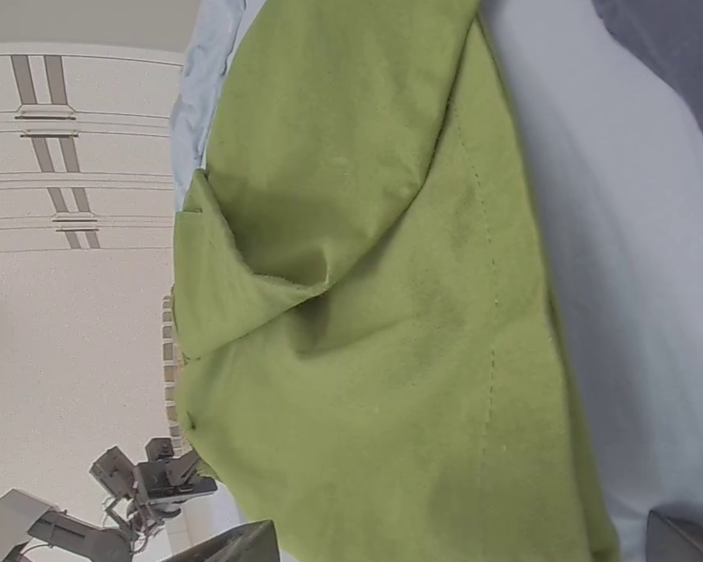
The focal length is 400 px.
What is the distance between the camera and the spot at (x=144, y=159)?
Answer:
roughly 68.6in
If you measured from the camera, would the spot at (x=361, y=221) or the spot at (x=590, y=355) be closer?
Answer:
the spot at (x=590, y=355)
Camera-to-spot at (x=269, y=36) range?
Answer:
roughly 6.3in
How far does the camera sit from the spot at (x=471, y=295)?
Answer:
roughly 3.8in
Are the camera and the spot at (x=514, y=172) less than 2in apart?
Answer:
no
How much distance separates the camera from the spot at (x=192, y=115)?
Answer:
roughly 35.0in
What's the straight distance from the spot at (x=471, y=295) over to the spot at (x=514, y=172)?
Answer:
roughly 1.2in
